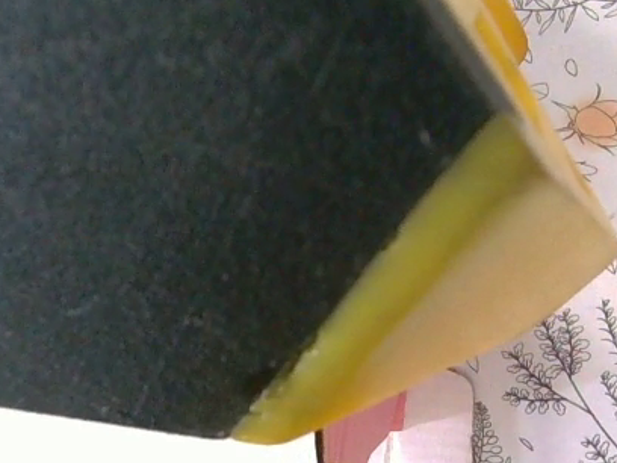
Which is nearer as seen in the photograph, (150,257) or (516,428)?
(150,257)

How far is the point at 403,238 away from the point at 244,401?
20 millimetres

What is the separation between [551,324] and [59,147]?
6.90 inches

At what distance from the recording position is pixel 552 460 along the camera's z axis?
0.565ft

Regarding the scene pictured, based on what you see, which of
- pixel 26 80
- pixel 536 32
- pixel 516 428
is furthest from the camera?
pixel 536 32

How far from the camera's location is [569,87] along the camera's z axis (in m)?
0.196

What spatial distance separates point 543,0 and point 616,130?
52mm

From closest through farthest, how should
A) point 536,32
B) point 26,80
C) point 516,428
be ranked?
1. point 26,80
2. point 516,428
3. point 536,32

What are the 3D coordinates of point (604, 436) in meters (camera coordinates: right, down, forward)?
(0.088, 0.061, 0.170)

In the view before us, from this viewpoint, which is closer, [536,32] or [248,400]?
[248,400]

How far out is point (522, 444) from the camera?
0.575 feet

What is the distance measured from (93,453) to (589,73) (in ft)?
0.706

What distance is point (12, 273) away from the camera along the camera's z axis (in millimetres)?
40

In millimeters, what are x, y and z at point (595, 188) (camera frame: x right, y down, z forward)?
(91, -14, 188)

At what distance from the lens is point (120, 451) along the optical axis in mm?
205

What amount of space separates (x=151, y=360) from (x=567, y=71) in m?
0.192

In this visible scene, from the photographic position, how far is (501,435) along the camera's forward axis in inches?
6.98

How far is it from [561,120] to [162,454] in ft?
0.578

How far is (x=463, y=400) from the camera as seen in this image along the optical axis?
182mm

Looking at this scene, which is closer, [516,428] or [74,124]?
[74,124]

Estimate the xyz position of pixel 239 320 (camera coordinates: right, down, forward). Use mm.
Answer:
(-5, 6, 43)

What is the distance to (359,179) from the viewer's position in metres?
0.037

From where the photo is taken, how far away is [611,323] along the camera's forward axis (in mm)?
177
